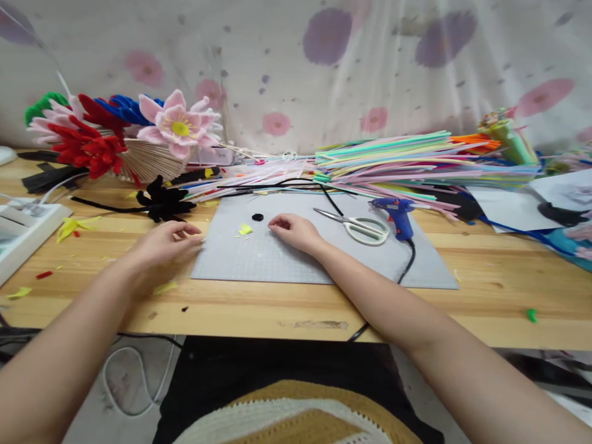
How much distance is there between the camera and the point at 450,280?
0.37 meters

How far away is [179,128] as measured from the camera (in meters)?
0.31

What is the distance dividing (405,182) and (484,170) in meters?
0.14

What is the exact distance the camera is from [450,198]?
0.52 meters

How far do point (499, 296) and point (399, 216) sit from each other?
23.2 cm

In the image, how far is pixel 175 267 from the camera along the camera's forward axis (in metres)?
0.32

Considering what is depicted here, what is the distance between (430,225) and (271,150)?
0.50 m

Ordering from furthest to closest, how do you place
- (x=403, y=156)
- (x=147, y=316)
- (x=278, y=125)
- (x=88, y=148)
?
(x=278, y=125) → (x=403, y=156) → (x=88, y=148) → (x=147, y=316)

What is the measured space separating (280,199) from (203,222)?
19.0cm

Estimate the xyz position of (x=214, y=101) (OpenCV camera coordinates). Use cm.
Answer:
(-19.7, -38.7, 45.2)

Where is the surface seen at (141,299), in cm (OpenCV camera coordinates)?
(-23.9, 15.9, 27.7)

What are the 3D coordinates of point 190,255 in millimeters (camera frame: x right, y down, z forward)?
(-195, 80, 340)

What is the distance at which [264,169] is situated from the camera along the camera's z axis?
54.3 centimetres

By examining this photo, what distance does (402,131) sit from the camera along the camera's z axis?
0.57m

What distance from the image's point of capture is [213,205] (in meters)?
0.44

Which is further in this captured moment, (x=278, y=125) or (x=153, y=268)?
(x=278, y=125)

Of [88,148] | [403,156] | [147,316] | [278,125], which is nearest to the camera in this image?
[147,316]

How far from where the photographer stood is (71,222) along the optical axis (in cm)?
34.2

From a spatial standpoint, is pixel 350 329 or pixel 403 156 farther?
pixel 403 156

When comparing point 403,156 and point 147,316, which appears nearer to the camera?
point 147,316

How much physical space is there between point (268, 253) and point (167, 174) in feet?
1.19

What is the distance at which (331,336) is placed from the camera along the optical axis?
28.1cm

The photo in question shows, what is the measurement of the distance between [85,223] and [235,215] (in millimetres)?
308
